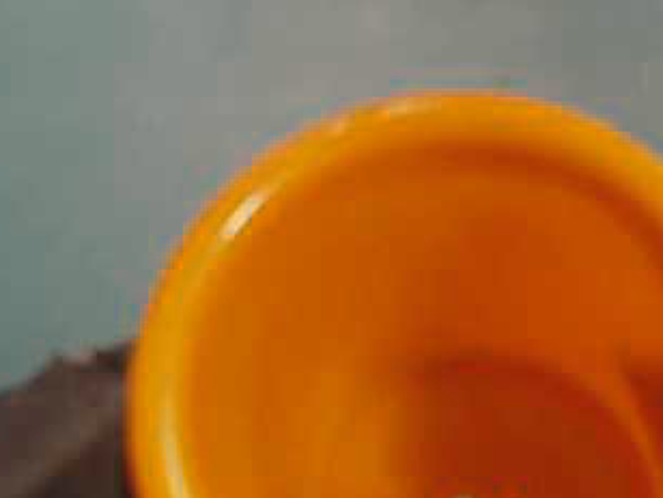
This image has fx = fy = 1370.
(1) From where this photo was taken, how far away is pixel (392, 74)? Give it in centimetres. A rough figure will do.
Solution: around 25 centimetres
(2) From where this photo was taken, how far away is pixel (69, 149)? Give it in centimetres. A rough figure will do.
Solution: around 25 centimetres
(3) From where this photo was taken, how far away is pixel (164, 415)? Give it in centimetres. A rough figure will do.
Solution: around 11 centimetres
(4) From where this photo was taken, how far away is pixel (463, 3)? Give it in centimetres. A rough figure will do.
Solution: around 25 centimetres
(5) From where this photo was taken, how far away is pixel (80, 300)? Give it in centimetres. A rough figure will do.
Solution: around 23 centimetres
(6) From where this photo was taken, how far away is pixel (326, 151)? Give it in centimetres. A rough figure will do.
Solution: around 12 centimetres
